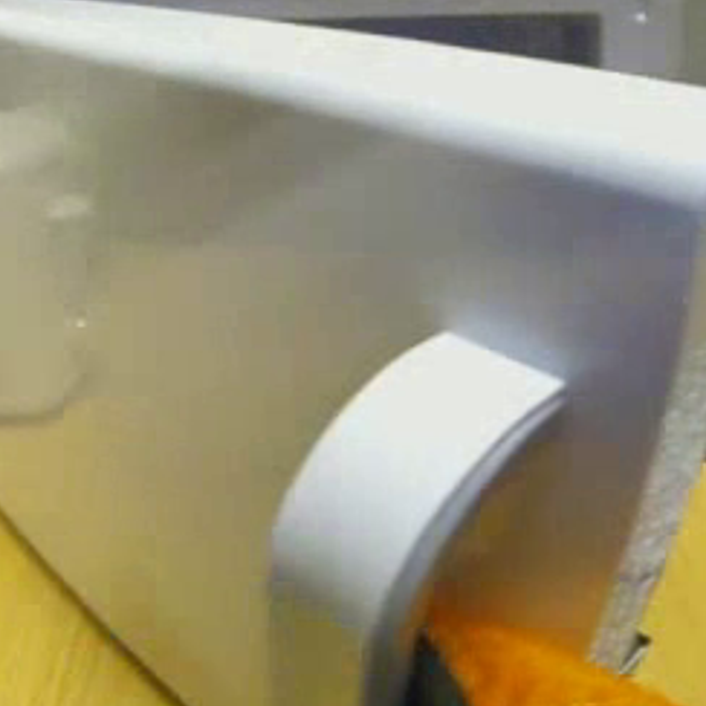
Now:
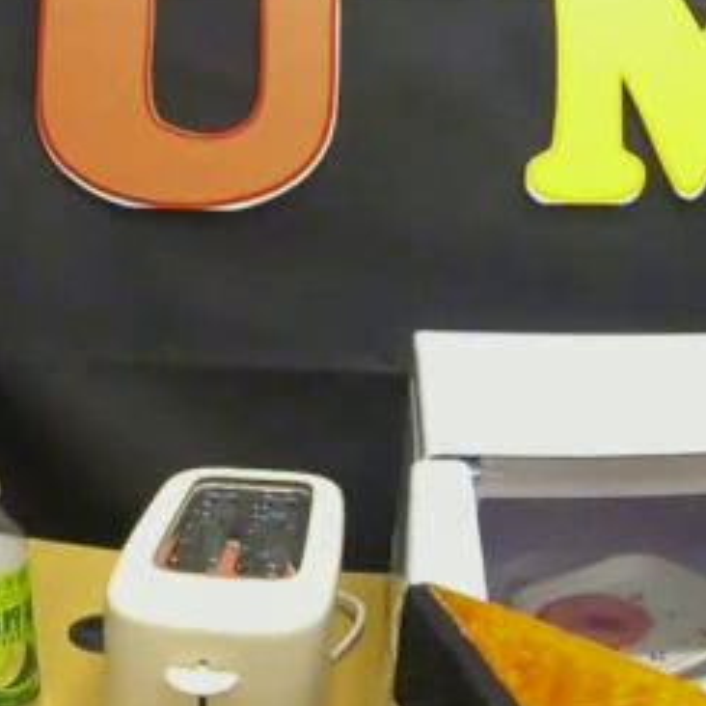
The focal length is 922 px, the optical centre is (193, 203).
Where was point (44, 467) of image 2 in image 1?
out of view
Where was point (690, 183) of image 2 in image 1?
out of view
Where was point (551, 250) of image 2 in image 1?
out of view
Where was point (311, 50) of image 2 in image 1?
out of view
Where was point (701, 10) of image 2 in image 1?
out of view
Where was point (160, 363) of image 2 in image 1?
out of view
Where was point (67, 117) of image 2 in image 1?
out of view
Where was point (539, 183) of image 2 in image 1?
out of view
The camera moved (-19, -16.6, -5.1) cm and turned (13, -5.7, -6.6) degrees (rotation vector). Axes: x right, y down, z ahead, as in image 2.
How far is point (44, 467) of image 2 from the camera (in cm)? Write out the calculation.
Same point in image 1: out of view, so can't triangulate
Depth by eye ≈ 80.4 cm
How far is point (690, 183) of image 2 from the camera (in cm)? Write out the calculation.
Same point in image 1: out of view, so can't triangulate
Depth by eye ≈ 74.9 cm
